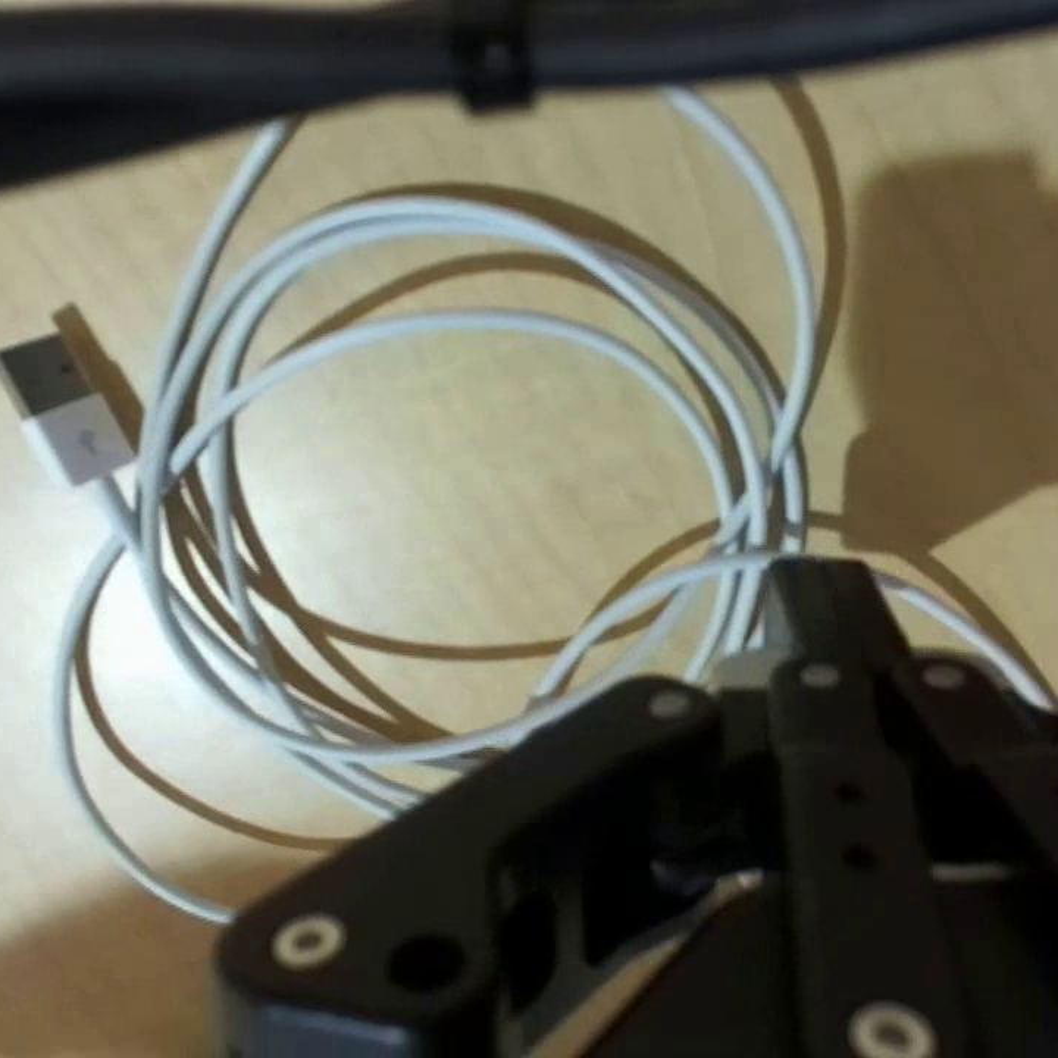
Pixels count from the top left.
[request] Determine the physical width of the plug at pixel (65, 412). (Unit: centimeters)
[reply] ~1.3 centimeters.
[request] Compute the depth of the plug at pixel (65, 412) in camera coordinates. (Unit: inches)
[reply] ~7.3 inches.
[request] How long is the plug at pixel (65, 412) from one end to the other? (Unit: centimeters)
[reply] ~2.6 centimeters.
